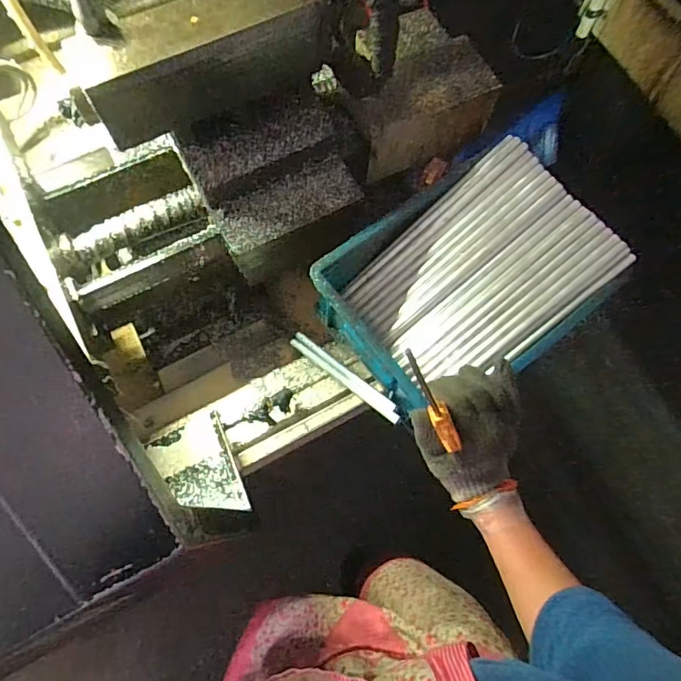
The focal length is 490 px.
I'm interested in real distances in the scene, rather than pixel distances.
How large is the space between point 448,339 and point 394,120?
34.0cm

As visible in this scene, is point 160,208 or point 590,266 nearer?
point 590,266

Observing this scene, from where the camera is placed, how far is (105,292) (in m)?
0.634

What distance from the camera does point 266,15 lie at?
1.687 feet

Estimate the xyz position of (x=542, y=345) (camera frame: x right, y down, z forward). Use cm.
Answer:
(25.0, 0.6, 59.9)

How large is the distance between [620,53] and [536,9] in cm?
26.8

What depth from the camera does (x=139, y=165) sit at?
729mm

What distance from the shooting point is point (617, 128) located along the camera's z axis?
116.7cm

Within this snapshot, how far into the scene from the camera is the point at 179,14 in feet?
1.678

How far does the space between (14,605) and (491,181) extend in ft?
2.132

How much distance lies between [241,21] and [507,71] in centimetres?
106.5

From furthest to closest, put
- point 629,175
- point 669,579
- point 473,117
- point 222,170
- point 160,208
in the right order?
point 629,175 → point 473,117 → point 160,208 → point 222,170 → point 669,579

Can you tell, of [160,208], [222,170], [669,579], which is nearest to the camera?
[669,579]

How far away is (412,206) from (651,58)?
29.00 inches

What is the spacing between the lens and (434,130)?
79.1 cm

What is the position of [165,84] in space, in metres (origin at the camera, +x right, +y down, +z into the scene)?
(-0.187, -0.273, 0.518)

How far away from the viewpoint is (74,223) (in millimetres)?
710

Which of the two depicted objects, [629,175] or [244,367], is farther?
[629,175]

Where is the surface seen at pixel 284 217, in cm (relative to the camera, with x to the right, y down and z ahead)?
(-7.3, -16.2, 63.9)

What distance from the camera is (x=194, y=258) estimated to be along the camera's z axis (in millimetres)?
653

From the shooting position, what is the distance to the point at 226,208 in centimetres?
63.2

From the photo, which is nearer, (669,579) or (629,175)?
(669,579)

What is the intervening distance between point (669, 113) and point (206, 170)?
986 mm
